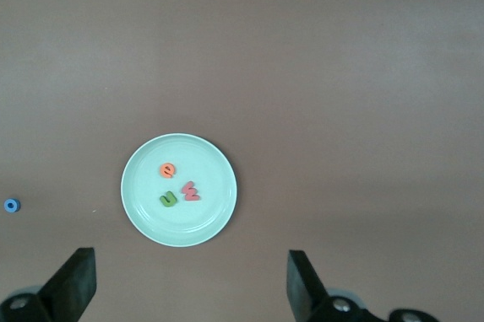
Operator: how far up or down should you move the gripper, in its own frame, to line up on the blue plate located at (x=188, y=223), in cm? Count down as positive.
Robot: 14.1
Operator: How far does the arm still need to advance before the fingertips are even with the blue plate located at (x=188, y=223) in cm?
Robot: 40.7
